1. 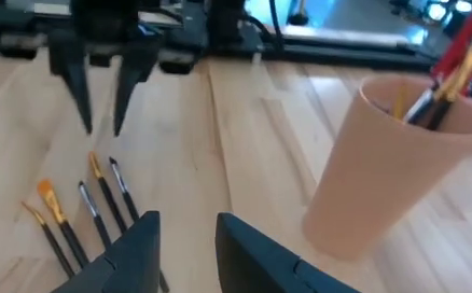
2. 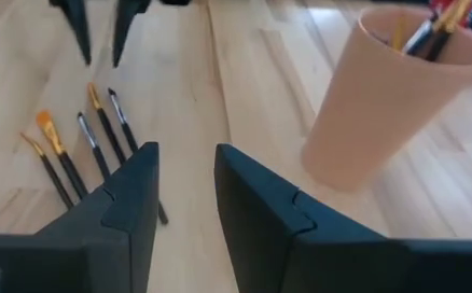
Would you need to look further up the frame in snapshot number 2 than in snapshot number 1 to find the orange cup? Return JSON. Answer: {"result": "yes"}
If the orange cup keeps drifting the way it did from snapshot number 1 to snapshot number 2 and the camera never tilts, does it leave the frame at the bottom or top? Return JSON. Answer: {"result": "top"}
